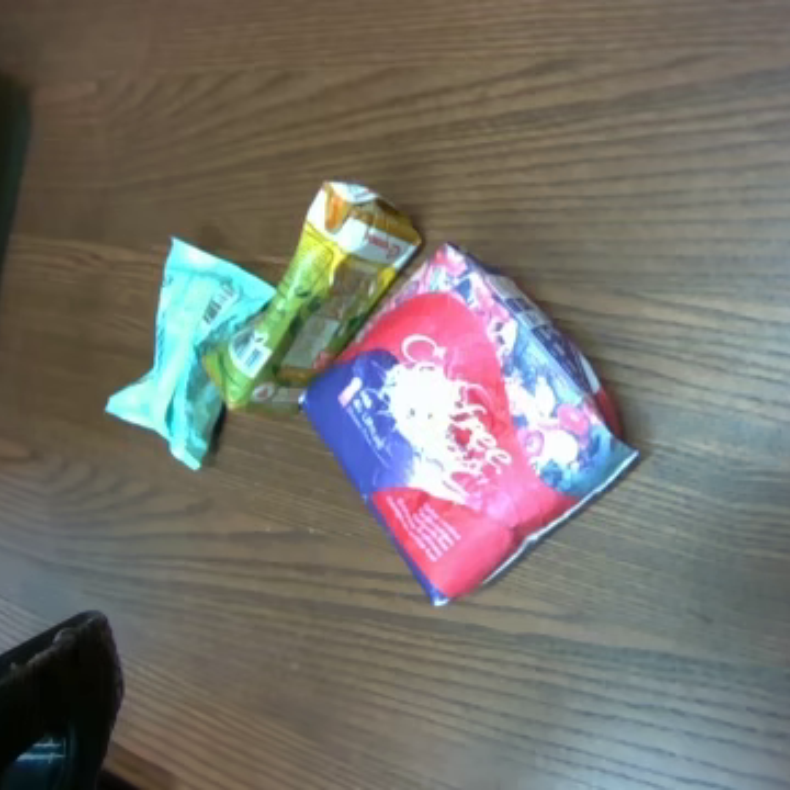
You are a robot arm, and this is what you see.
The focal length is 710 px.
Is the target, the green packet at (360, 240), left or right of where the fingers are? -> Left.
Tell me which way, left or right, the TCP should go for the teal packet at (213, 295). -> Left.
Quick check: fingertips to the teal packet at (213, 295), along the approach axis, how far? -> 354 millimeters.
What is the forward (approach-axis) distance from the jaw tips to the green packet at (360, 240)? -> 295 millimeters.
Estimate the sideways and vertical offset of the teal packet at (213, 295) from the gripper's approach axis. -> Left 155 millimeters; down 58 millimeters.
